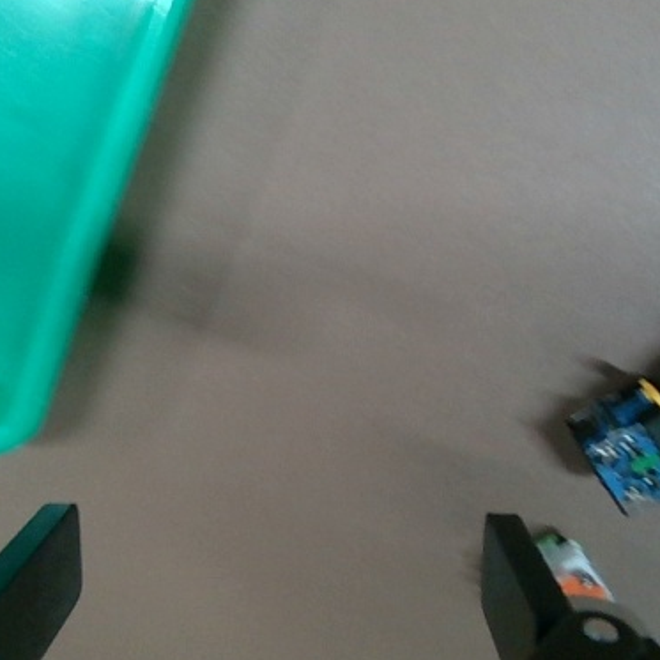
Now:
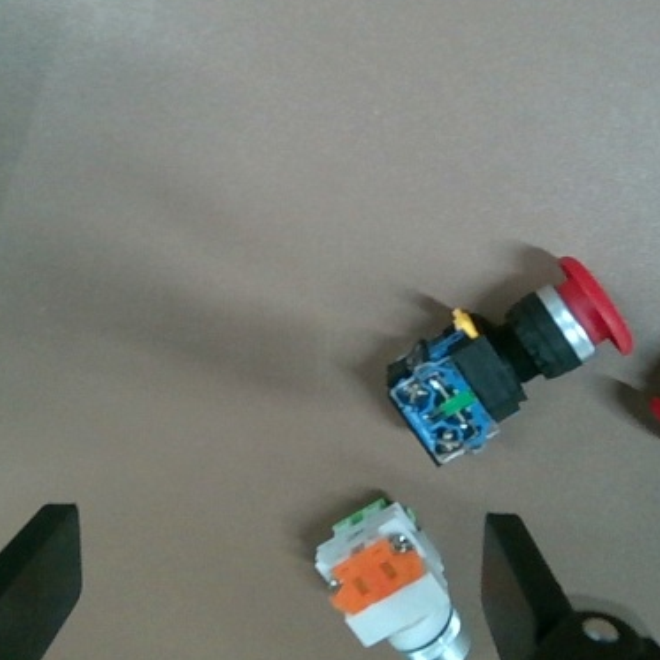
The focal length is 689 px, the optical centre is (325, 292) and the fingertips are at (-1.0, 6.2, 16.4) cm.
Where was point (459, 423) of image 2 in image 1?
[644, 479]
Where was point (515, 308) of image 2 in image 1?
out of view
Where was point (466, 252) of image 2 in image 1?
[639, 323]
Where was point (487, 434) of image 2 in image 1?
out of view
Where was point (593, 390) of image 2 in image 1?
out of view
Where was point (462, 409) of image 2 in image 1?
[649, 467]
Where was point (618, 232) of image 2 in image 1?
out of view
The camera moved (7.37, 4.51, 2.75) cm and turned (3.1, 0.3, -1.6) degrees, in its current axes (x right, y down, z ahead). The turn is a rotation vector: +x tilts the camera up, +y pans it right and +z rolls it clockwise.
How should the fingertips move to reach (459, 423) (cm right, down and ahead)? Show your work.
Match in image 1: (644, 479)
Lens distortion: small
With the camera's turn undone = (644, 479) rotated by (-3.1, -0.3, 1.6) degrees = (639, 528)
Disparity in x = 639 − 459 = 180 px
Pixels from centre = 639 − 325 = 314 px
Depth = (focal length × move right − pixels from centre × move ahead) ÷ disparity = (689 × 7.37 − 314 × 2.75) ÷ 180 = (5077.93 − 863.5) ÷ 180 = 4214.43 ÷ 180 = 23.4 cm
Right of the camera = (x − centre x) × depth ÷ focal length = (459 − 325) × 23.4 ÷ 689 = 4.6 cm
Down from the camera = (y − centre y) × depth ÷ focal length = (423 − 292) × 23.4 ÷ 689 = 4.4 cm
From the fingertips = (right, down, depth) − fingertips = (4.6, 4.4, 23.4) − (-1.0, 6.2, 16.4) = (5.6, -1.8, 7.0) cm
Between the fingers? no
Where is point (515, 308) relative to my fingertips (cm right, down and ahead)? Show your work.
Match in image 1: out of view, so can't triangulate
Depth ≈ 23.0 cm
Right of the camera = (x − centre x) × depth ÷ focal length = (515 − 325) × 23.0 ÷ 689 = 6.3 cm
Down from the camera = (y − centre y) × depth ÷ focal length = (308 − 292) × 23.0 ÷ 689 = 0.5 cm
From the fingertips = (right, down, depth) − fingertips = (6.3, 0.5, 23.0) − (-1.0, 6.2, 16.4) = (7.3, -5.7, 6.6) cm
Between the fingers? no
